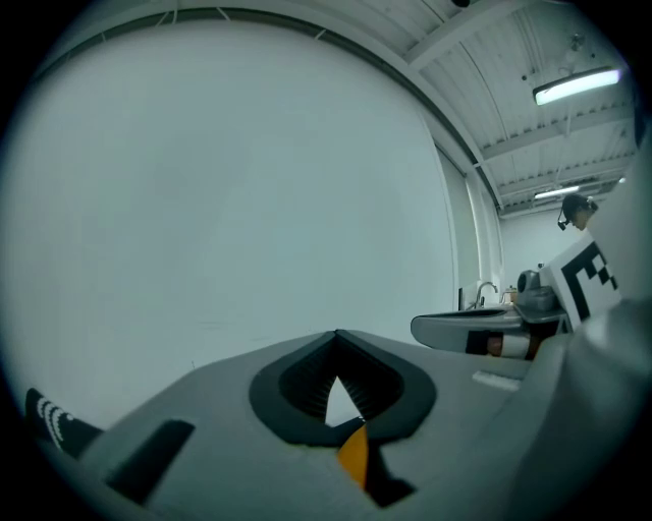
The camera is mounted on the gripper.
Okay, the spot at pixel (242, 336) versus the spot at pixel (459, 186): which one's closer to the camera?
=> The spot at pixel (242, 336)
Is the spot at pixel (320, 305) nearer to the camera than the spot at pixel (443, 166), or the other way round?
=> The spot at pixel (320, 305)
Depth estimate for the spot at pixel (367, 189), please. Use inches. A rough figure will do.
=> Approximately 19 in
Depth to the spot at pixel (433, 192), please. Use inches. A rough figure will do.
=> Approximately 28 in
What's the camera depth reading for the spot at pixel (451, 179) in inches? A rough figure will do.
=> Approximately 56 in
